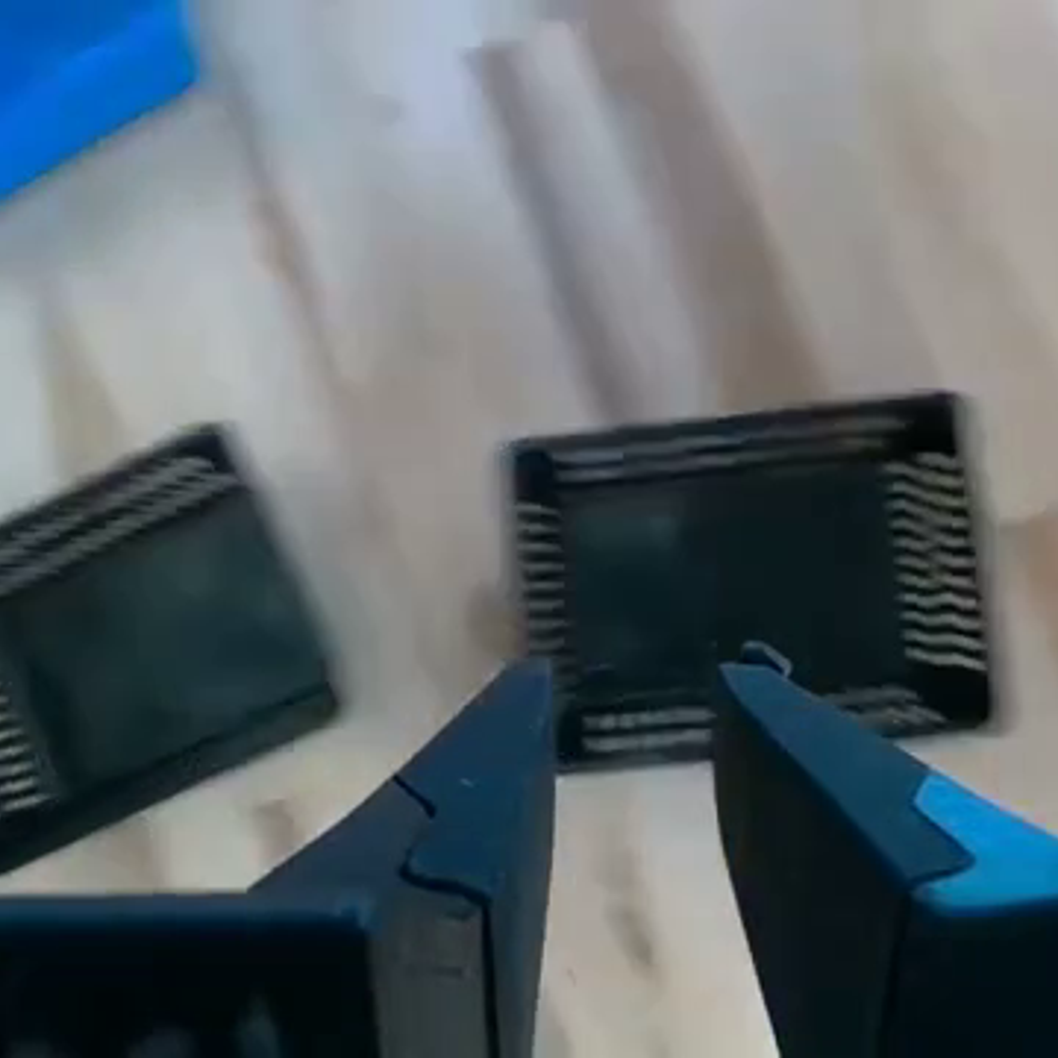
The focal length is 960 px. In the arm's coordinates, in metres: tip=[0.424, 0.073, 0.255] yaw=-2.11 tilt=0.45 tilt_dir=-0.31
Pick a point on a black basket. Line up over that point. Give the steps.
Black basket: pixel (750, 574)
Going straight down, the gripper lands at: (650, 636)
Offset right in the picture ≈ 0.038 m
Offset up in the picture ≈ 0.024 m
Picture right, in the arm's axes = (cos(yaw), sin(yaw)) = (cos(-2.11), sin(-2.11)) = (-0.513, -0.858)
Picture up, in the arm's axes = (-sin(yaw), cos(yaw)) = (0.858, -0.513)
Move = offset right * picture right + offset up * picture up = 0.038 * (-0.513, -0.858) + 0.024 * (0.858, -0.513) = (0.001, -0.045) m
Goal = tip + move = (0.424, 0.073) + (0.001, -0.045) = (0.425, 0.028) m
Distance to move = sqrt(0.001^2 + (-0.045)^2) = 0.045 m
Lined up already (within 0.02 m)? 0.045 >= 0.02, so no
